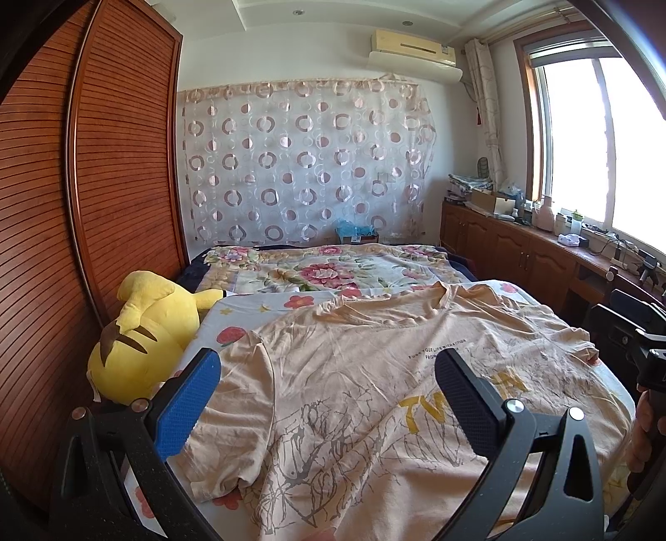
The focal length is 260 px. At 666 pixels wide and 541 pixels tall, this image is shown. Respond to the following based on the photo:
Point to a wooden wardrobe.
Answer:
(83, 208)

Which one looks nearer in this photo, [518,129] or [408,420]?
[408,420]

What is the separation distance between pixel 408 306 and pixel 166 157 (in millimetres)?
1261

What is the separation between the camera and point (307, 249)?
1519 mm

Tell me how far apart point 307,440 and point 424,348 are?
20.4 cm

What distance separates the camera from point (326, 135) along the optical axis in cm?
186.7

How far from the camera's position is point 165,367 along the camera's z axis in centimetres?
45.7

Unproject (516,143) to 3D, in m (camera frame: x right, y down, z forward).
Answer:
(1.555, -1.114, 1.448)

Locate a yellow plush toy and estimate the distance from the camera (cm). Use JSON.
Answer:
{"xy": [142, 341], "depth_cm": 44.1}

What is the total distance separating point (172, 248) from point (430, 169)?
211.3cm

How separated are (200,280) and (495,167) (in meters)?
2.298

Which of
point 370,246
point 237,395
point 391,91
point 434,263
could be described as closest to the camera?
point 237,395

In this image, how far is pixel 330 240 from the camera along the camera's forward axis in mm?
2219

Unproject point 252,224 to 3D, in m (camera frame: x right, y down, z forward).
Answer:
(-0.626, -0.473, 2.102)

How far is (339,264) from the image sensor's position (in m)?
1.332

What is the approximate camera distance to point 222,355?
330 mm

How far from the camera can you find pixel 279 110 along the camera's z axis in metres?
1.737

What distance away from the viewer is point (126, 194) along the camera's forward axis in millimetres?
712
